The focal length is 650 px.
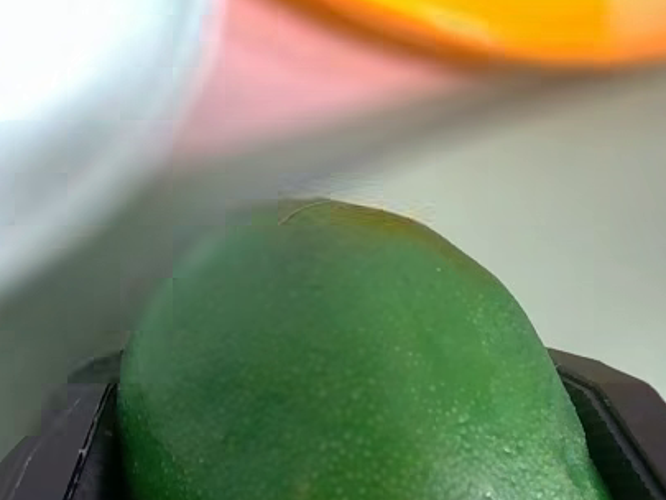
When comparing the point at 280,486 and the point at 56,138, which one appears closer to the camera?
the point at 280,486

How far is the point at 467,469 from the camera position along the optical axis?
61 mm

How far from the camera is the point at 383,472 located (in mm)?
59

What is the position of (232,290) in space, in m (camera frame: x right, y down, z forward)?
(-0.011, 0.005, 0.072)

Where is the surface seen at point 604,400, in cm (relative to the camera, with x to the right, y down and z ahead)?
(3.1, 1.7, 7.6)

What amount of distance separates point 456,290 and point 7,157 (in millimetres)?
102

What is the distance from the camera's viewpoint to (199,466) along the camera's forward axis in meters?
0.06

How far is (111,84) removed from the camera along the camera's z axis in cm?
14.6

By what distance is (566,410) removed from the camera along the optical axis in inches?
2.89

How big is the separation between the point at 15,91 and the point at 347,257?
106 mm

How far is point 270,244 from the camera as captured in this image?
0.08 metres

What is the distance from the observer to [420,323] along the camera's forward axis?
0.07 metres

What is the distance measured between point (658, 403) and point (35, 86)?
13.6cm

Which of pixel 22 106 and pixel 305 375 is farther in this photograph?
pixel 22 106

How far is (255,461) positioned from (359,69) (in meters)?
0.13

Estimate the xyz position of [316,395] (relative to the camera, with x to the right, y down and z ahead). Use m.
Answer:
(-0.002, 0.014, 0.063)

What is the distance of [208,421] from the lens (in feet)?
0.21

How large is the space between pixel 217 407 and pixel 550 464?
0.112ft

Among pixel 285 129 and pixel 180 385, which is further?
pixel 285 129

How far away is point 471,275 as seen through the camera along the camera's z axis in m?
0.08

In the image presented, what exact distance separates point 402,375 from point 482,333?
1.2 centimetres
